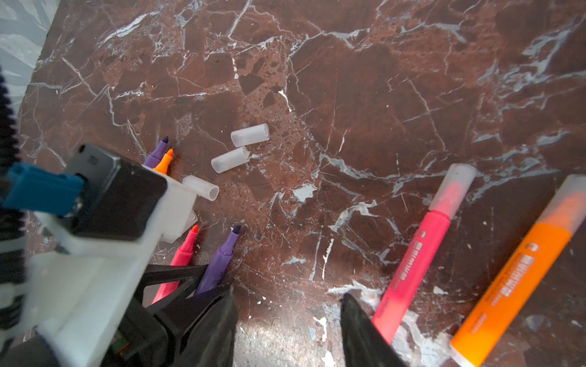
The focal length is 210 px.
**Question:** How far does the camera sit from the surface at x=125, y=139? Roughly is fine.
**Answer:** The camera is 27 centimeters from the surface at x=125, y=139.

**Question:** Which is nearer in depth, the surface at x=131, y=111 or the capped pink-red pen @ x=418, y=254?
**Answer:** the capped pink-red pen @ x=418, y=254

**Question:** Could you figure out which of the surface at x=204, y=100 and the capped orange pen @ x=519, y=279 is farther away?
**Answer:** The surface at x=204, y=100 sits farther back.

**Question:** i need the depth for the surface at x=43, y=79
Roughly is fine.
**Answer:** Around 37 centimeters.

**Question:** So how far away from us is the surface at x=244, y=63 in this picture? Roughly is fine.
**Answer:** 23 centimeters from the camera.

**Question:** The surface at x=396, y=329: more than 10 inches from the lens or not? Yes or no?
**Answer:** No

